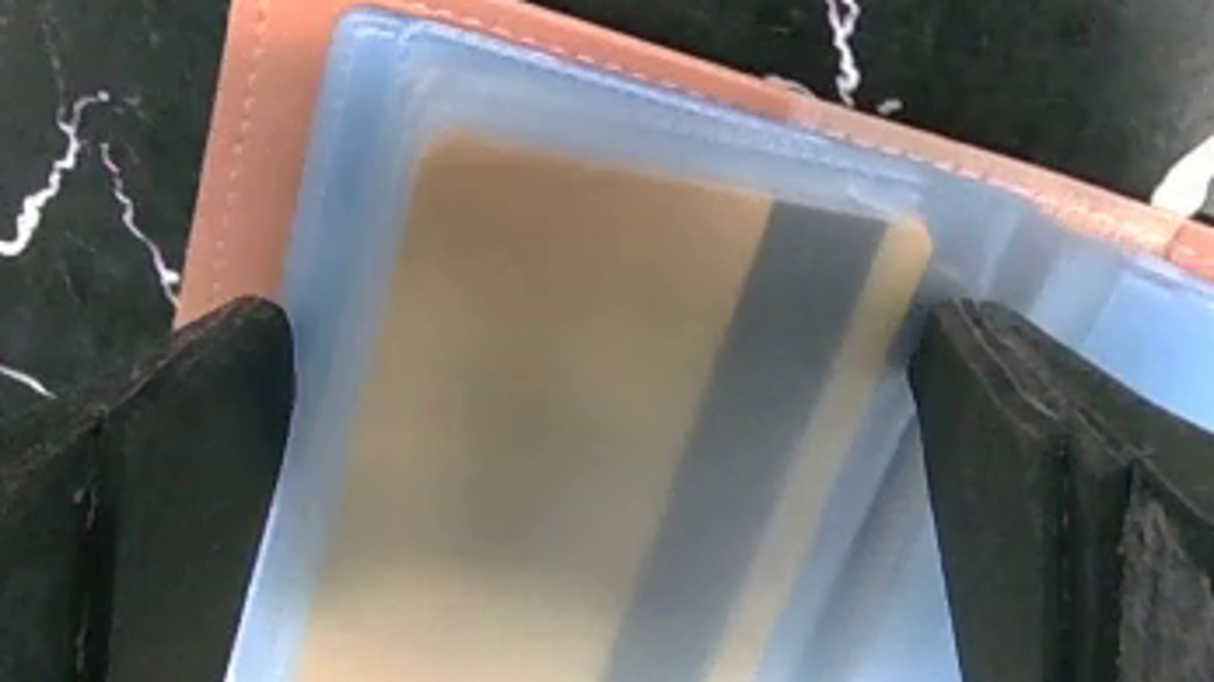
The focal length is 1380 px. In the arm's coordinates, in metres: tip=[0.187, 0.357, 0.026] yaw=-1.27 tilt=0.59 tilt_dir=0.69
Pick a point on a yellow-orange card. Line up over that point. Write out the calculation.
Yellow-orange card: pixel (572, 508)
Spot straight below the gripper: (603, 325)
Gap right in the picture ≈ -0.004 m
Gap up in the picture ≈ -0.023 m
Picture right, in the arm's axes = (cos(yaw), sin(yaw)) = (cos(-1.27), sin(-1.27)) = (0.296, -0.955)
Picture up, in the arm's axes = (-sin(yaw), cos(yaw)) = (0.955, 0.296)
Move = gap right · picture right + gap up · picture up = -0.004 · (0.296, -0.955) + (-0.023) · (0.955, 0.296) = (-0.023, -0.003) m
Target = tip + move = (0.187, 0.357) + (-0.023, -0.003) = (0.164, 0.354) m
Length of the move = √((-0.023)² + (-0.003)²) = 0.023 m
Lined up before moving (within 0.02 m)? 0.023 ≥ 0.02, so no
